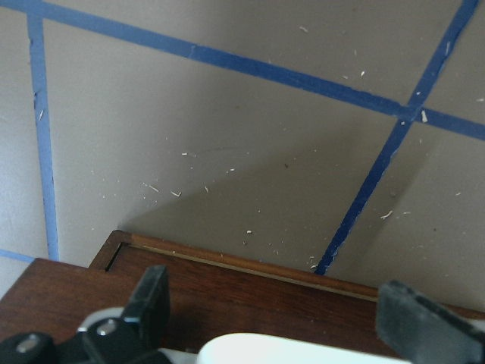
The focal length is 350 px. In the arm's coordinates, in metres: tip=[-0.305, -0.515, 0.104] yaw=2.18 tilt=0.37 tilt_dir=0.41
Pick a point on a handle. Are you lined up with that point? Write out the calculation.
Handle: at (288, 349)
Spot straight below the gripper: (279, 153)
Error right in the picture ≈ 0.009 m
Error up in the picture ≈ -0.056 m
Picture right, in the arm's axes = (cos(yaw), sin(yaw)) = (cos(2.18), sin(2.18)) = (-0.572, 0.820)
Picture up, in the arm's axes = (-sin(yaw), cos(yaw)) = (-0.820, -0.572)
Move = error right × picture right + error up × picture up = 0.009 × (-0.572, 0.820) + (-0.056) × (-0.820, -0.572) = (0.041, 0.039) m
Goal = tip + move = (-0.305, -0.515) + (0.041, 0.039) = (-0.264, -0.476) m
Length of the move = √(0.041² + 0.039²) = 0.057 m
Lined up (within 0.02 m)? 0.057 ≥ 0.02, so no
